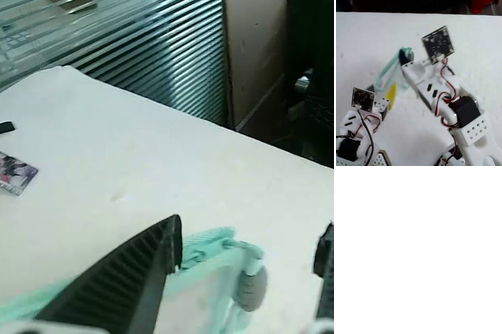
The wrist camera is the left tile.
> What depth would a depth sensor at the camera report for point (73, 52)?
0.81 metres
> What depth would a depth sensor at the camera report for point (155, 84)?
1.04 metres
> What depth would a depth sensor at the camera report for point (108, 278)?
0.10 metres
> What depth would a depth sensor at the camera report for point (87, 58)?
0.84 metres
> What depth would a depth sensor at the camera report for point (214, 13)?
1.11 metres
